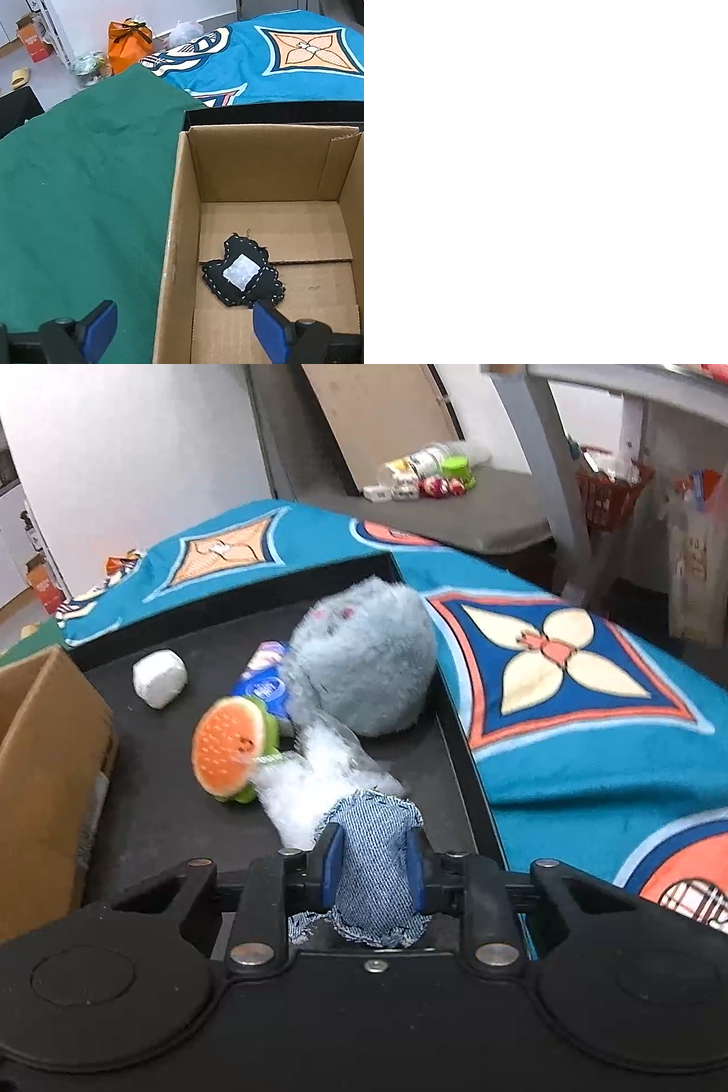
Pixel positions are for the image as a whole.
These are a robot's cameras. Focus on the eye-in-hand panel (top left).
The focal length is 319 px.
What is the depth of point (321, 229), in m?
0.273
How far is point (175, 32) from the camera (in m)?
1.178
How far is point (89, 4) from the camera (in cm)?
105.8
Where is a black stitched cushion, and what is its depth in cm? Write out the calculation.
Position in the image: (244, 277)
Endpoints: (221, 301), (268, 255)
Apparent span = sqrt((268 - 221)**2 + (301 - 255)**2) = 66 px
True span ~ 5.3 cm
Distance from the camera = focal length * true span / apparent span = 319 * 5.3 / 66 = 25.6 cm
